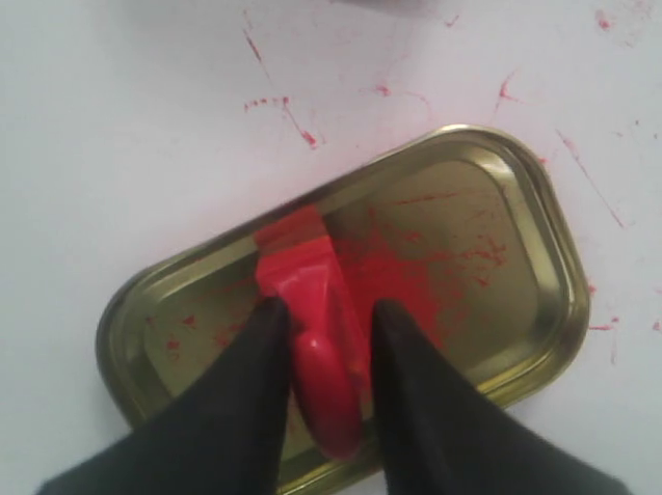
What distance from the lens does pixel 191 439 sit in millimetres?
73

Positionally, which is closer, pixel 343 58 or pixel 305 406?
pixel 305 406

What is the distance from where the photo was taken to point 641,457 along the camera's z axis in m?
0.184

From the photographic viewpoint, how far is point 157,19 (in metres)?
0.135

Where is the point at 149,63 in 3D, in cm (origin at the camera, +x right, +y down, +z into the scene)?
(-4.9, -5.0, 13.7)

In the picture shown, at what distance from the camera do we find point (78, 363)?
0.502 feet

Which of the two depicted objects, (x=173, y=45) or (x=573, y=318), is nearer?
(x=173, y=45)

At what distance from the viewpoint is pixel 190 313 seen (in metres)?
0.152

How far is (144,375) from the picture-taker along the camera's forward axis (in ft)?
0.503

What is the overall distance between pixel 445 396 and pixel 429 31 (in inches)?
4.15

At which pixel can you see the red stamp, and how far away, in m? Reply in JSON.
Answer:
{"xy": [305, 278], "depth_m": 0.126}

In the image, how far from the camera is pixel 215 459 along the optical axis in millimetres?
68

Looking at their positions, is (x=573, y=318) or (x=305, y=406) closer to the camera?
(x=305, y=406)

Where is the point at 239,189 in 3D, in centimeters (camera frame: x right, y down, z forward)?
(-2.6, -1.7, 14.7)

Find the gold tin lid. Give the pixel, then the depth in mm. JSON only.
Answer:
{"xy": [497, 236], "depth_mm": 159}

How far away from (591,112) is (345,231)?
0.083 metres

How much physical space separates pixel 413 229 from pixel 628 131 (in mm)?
73

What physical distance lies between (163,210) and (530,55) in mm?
116

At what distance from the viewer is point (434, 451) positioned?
0.219ft
